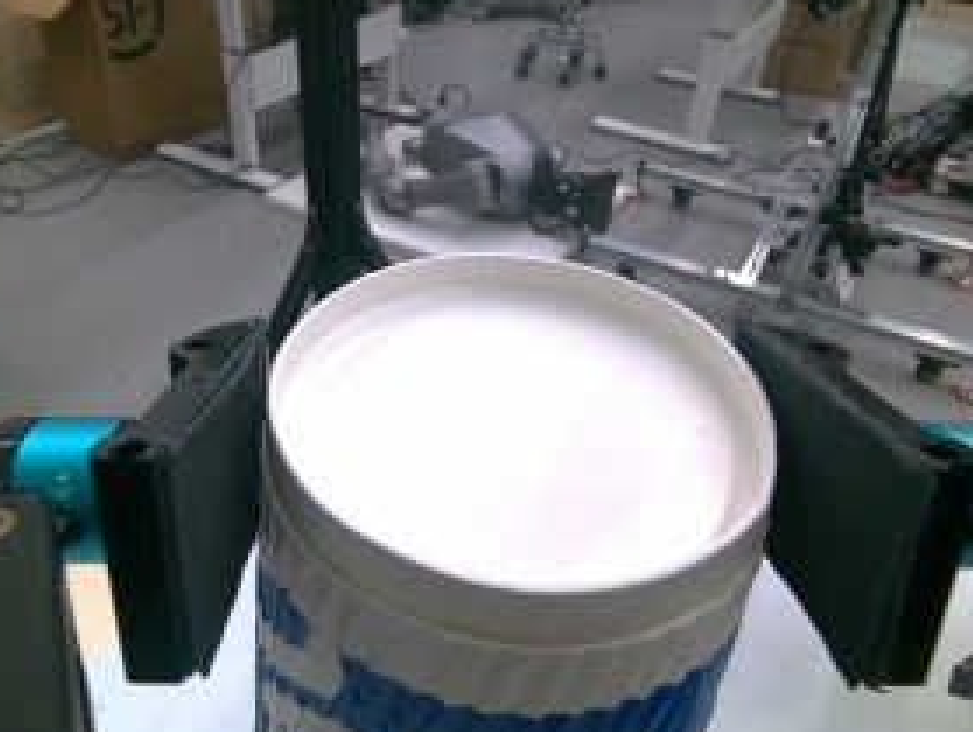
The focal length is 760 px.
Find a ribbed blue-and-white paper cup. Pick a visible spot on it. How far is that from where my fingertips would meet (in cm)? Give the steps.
Where the fingertips would meet: pixel (495, 413), depth ≈ 11.4 cm
Ribbed blue-and-white paper cup: pixel (519, 460), depth ≈ 8.6 cm
Ahead = object depth - fingertip depth = 8.6 - 11.4 = -2.8 cm
Right of the fingertips ≈ 0.0 cm
Down from the fingertips ≈ 0.3 cm
Straight-line distance = √(ahead² + right² + down²) = √((-2.8)² + 0.0² + 0.3²) = 2.8 cm
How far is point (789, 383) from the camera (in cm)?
9.3
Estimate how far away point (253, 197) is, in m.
2.271
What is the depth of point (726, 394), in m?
0.095
